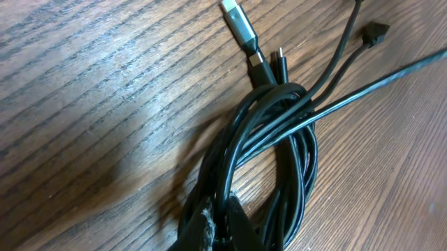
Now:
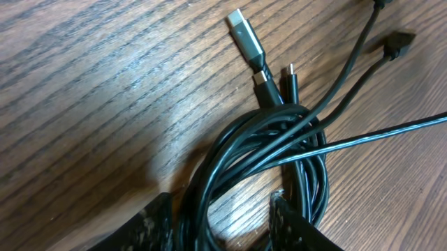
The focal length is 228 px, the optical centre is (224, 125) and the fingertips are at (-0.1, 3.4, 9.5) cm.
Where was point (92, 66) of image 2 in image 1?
[88, 44]
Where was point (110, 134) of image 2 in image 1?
[107, 112]
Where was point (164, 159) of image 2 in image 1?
[161, 137]
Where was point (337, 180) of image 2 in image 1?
[321, 159]
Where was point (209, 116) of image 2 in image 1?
[203, 97]
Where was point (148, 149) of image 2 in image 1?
[145, 128]
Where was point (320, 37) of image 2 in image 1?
[305, 25]
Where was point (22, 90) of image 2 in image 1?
[16, 66]
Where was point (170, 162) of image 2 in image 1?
[166, 141]
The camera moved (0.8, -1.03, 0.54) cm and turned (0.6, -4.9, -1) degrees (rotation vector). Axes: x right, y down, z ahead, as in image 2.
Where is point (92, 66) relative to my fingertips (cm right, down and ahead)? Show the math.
In image 1: (88, 44)
Lens distortion: small
Corrected for the turn = (88, 44) rotated by (-0.6, 4.9, 1) degrees = (115, 48)
Disparity in x = 115 - 92 = 23 px
Pixels from centre = 115 - 224 = -109 px
Depth = (focal length * move right - pixels from centre * move ahead) / disparity = (228 * 0.8 - (-109) * 0.54) / 23 = (182.4 - (-58.86)) / 23 = 241.26 / 23 = 10.5 cm
Right of the camera = (x - centre x) * depth / focal length = (92 - 224) * 10.5 / 228 = -6.1 cm
Down from the camera = (y - centre y) * depth / focal length = (66 - 125) * 10.5 / 228 = -2.7 cm
Offset = (right, down, depth) - fingertips = (-6.1, -2.7, 10.5) - (-0.1, 3.4, 9.5) = (-6.0, -6.1, 1.0) cm
Between the fingers? no
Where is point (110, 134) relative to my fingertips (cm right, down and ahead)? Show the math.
In image 1: (107, 112)
Lens distortion: small
Corrected for the turn = (107, 112) rotated by (-0.6, 4.9, 1) degrees = (131, 113)
Disparity in x = 131 - 110 = 21 px
Pixels from centre = 131 - 224 = -93 px
Depth = (focal length * move right - pixels from centre * move ahead) / disparity = (228 * 0.8 - (-93) * 0.54) / 21 = (182.4 - (-50.22)) / 21 = 232.62 / 21 = 11.1 cm
Right of the camera = (x - centre x) * depth / focal length = (110 - 224) * 11.1 / 228 = -5.5 cm
Down from the camera = (y - centre y) * depth / focal length = (134 - 125) * 11.1 / 228 = 0.4 cm
Offset = (right, down, depth) - fingertips = (-5.5, 0.4, 11.1) - (-0.1, 3.4, 9.5) = (-5.4, -3.0, 1.6) cm
Between the fingers? no
